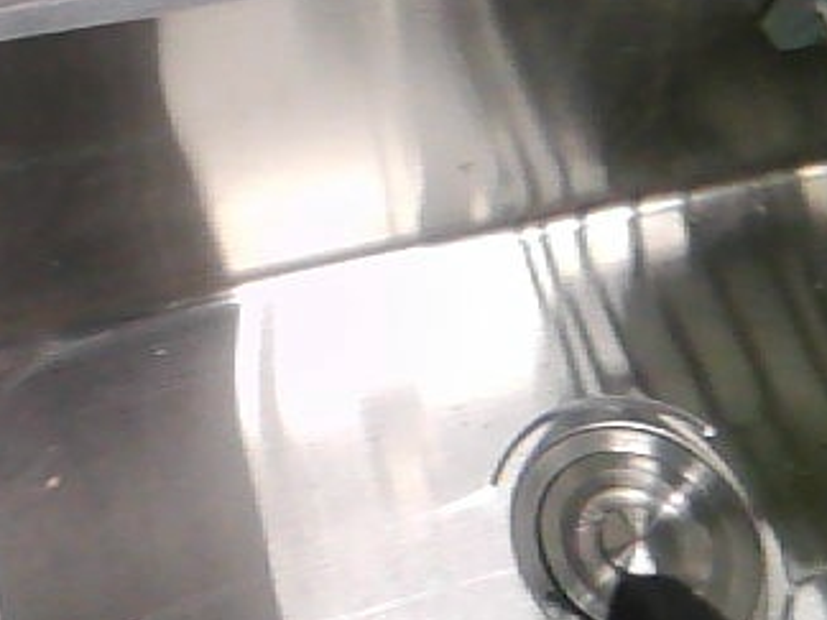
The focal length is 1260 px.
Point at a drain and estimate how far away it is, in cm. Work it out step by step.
Location: (624, 491)
Edge pixels: (510, 527), (760, 520)
Apparent size = √((760 − 510)² + (527 − 520)²) = 250 px
Actual size ≈ 11.0 cm
Distance from the camera = focal length × actual size ÷ apparent size = 1260 × 11.0 ÷ 250 = 55.4 cm
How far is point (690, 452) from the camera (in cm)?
56.0
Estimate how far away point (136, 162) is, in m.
0.476
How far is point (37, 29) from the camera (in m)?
0.404
